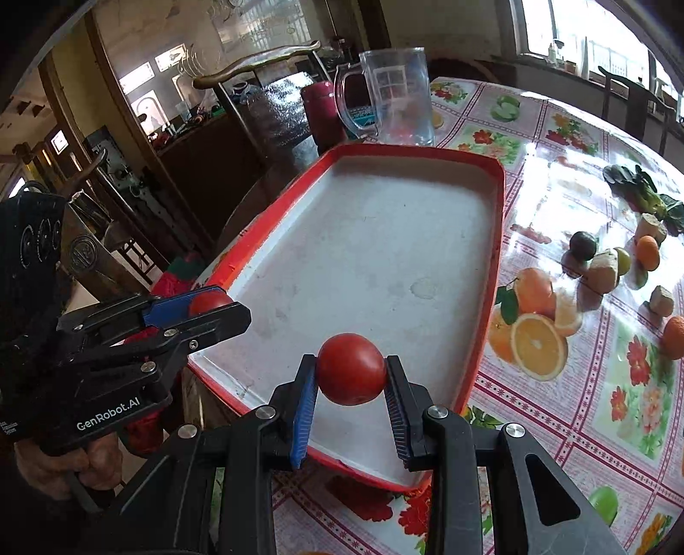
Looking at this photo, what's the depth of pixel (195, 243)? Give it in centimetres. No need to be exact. 111 cm
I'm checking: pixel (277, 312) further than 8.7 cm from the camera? yes
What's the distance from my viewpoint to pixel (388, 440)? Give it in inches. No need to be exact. 5 in
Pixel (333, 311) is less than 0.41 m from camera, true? yes
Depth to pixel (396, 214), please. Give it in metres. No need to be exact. 0.24 m
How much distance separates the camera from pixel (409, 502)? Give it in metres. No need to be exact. 0.10 m
